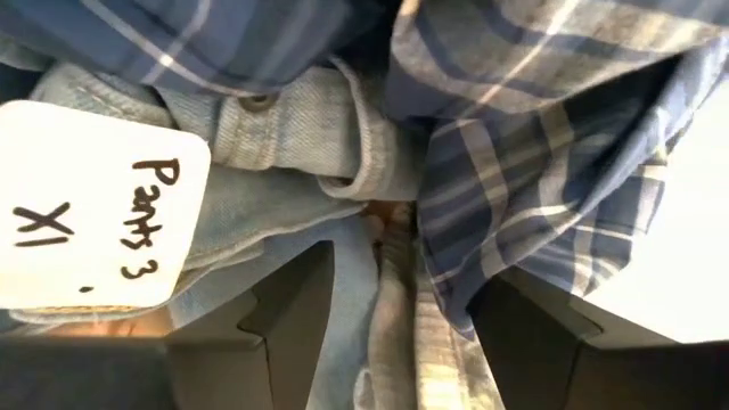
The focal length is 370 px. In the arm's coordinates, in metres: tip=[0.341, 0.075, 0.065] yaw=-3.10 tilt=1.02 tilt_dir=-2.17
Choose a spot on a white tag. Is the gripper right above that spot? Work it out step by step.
White tag: at (98, 205)
Where the gripper would land: (396, 268)
Offset right in the image: about -0.072 m
Offset up in the image: about 0.005 m
Image right, in the arm's axes = (cos(yaw), sin(yaw)) = (cos(-3.10), sin(-3.10)) = (-0.999, -0.042)
Image up, in the arm's axes = (-sin(yaw), cos(yaw)) = (0.042, -0.999)
Move = offset right * image right + offset up * image up = -0.072 * (-0.999, -0.042) + 0.005 * (0.042, -0.999) = (0.072, -0.002) m
New position = tip + move = (0.341, 0.075) + (0.072, -0.002) = (0.413, 0.073) m
Length of the move = sqrt(0.072^2 + (-0.002)^2) = 0.072 m
Lined up (within 0.02 m)? 0.072 >= 0.02, so no
